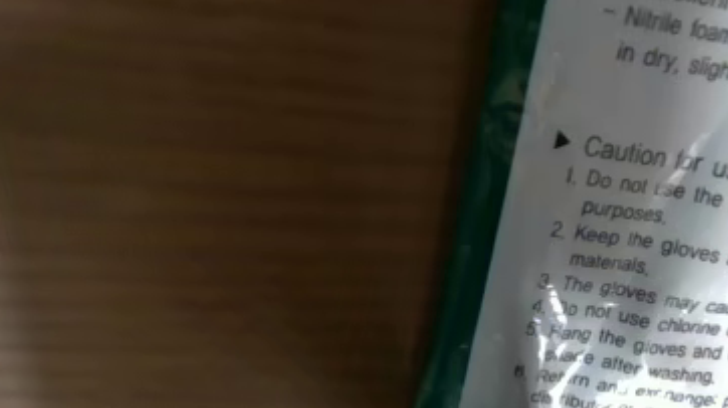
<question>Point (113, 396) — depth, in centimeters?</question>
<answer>8.8 cm</answer>
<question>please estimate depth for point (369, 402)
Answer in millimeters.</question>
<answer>91 mm</answer>
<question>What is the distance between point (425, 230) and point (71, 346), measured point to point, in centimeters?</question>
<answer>4.7 cm</answer>
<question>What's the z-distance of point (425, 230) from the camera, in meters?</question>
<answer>0.086 m</answer>
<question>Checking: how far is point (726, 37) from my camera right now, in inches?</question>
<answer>2.9 in</answer>
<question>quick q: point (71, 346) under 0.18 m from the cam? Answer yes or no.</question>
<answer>Yes</answer>
